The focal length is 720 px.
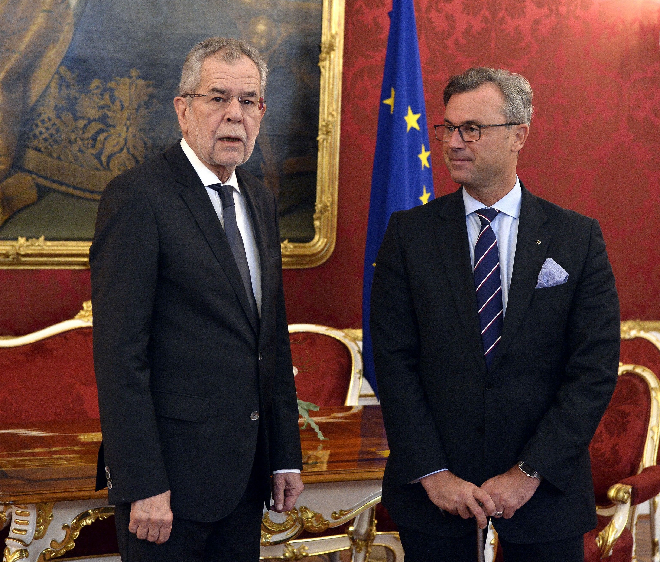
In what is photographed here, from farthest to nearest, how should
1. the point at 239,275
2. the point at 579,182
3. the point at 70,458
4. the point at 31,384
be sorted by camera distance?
1. the point at 579,182
2. the point at 31,384
3. the point at 70,458
4. the point at 239,275

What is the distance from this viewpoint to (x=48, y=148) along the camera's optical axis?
322 centimetres

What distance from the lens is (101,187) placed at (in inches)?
130

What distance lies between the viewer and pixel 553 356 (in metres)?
1.64

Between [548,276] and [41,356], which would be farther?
[41,356]

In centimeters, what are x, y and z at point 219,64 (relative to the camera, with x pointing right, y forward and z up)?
(-23, 153, 46)

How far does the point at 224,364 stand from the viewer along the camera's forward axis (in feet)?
4.86

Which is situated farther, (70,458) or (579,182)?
(579,182)

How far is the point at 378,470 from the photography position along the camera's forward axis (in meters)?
2.15

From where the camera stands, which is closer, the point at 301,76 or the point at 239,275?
the point at 239,275

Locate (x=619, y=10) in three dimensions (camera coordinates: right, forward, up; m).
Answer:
(1.65, 4.12, 1.54)

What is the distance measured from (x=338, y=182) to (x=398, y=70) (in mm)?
640

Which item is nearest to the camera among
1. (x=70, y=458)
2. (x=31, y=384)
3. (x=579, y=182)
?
(x=70, y=458)

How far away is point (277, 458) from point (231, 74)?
85cm

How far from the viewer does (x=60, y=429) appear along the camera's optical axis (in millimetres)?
2505

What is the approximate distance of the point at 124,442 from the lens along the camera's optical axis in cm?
137

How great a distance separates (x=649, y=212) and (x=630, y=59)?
89 centimetres

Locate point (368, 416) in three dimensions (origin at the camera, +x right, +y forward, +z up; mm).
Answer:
(151, 2835, -529)

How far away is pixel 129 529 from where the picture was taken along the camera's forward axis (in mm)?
1419

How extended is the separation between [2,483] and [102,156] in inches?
71.2

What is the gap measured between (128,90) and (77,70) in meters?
0.23

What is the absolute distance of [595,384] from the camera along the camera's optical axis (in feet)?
5.20

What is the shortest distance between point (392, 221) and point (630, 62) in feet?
10.0
